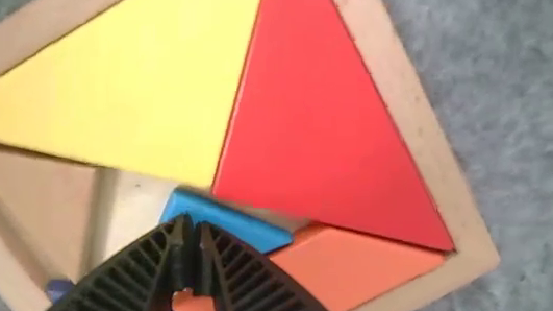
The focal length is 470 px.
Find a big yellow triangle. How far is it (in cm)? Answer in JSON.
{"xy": [132, 92], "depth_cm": 11.6}
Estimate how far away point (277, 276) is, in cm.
10.3
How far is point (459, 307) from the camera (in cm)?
14.4
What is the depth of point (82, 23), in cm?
11.2
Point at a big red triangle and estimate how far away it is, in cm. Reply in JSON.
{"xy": [316, 149], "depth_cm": 12.3}
